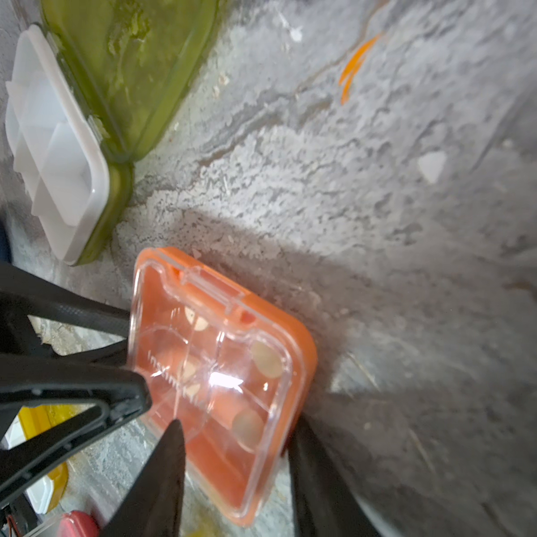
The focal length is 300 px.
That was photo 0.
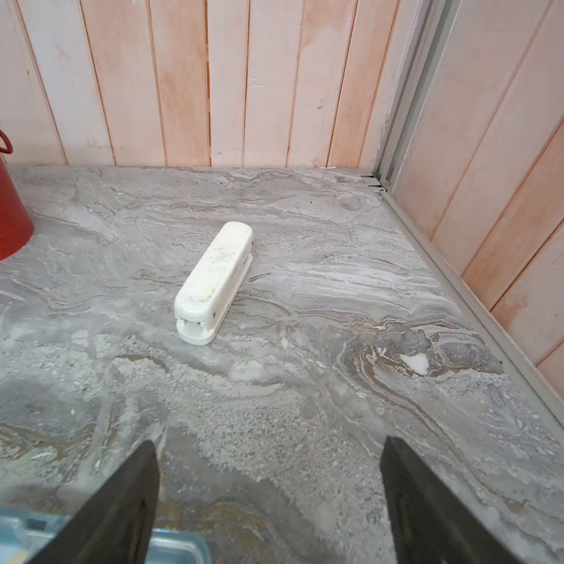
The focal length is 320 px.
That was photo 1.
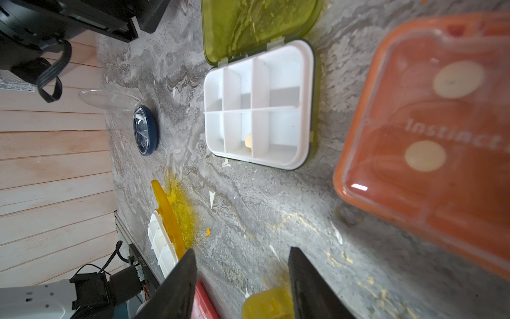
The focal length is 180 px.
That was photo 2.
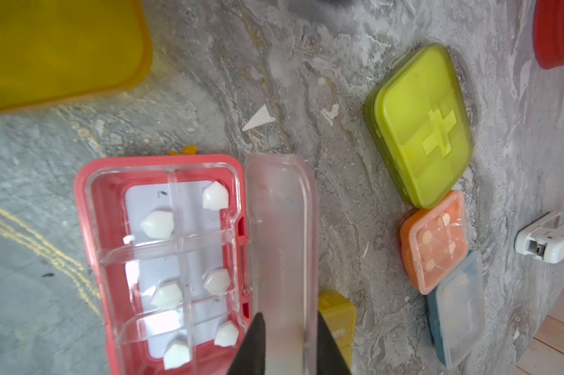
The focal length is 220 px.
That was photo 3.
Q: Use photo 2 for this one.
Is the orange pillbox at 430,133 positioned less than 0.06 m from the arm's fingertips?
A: no
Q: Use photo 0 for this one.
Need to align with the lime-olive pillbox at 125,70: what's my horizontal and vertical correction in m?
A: Slide 0.048 m to the left and 0.099 m up.
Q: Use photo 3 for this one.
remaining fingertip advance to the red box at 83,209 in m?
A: 0.012 m more.
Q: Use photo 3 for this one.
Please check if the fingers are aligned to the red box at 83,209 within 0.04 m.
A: no
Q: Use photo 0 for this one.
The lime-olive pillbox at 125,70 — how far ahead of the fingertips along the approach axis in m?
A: Close to 0.079 m.
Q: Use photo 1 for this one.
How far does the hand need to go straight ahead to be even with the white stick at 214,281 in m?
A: About 0.146 m along the axis.
